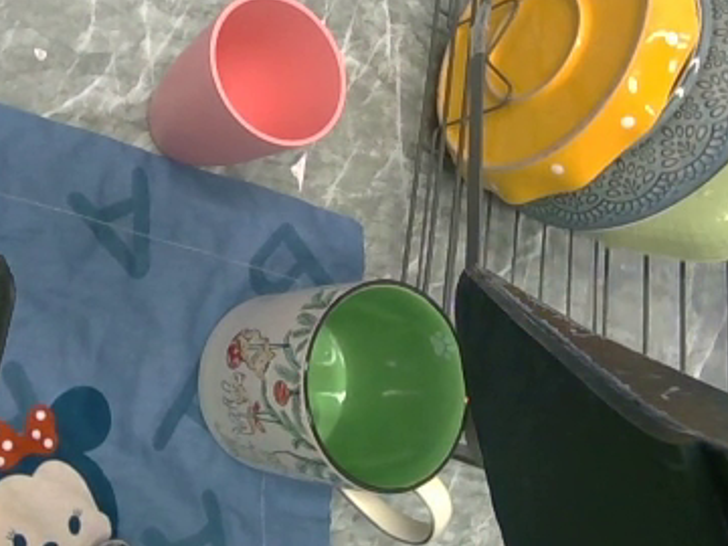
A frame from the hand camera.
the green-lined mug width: 13.6 cm
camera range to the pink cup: 45.0 cm
